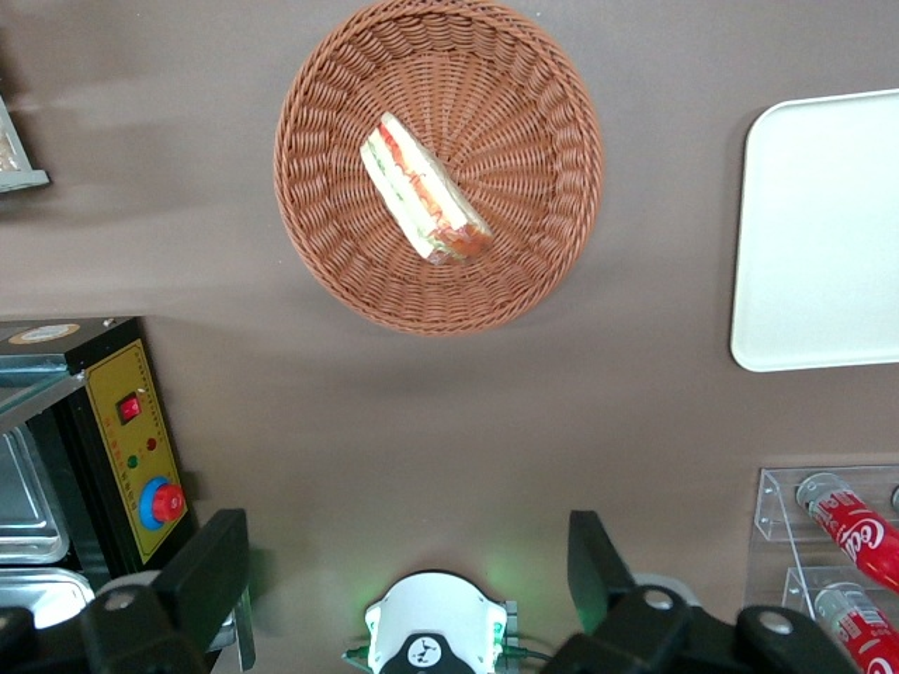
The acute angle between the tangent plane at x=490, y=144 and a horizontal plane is 4 deg.
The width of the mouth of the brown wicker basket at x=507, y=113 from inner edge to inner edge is 10.9 inches.
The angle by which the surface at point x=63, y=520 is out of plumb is 74 deg.
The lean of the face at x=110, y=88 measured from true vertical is 90 deg.
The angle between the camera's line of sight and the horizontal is 69 deg.
